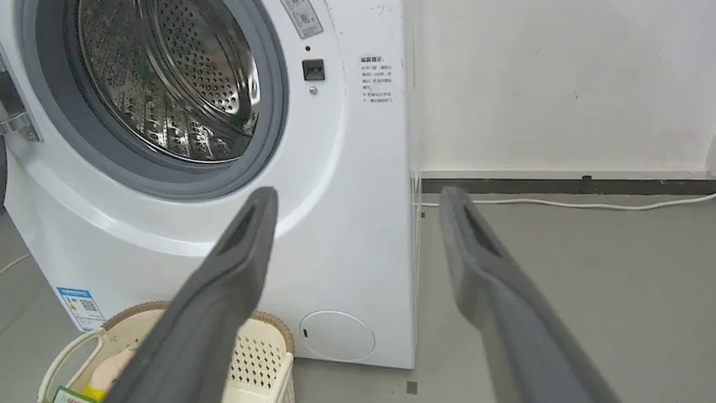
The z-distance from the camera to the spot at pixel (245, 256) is 3.5 inches.
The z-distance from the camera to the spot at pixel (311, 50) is 15.8 inches.
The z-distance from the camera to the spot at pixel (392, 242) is 19.5 inches.
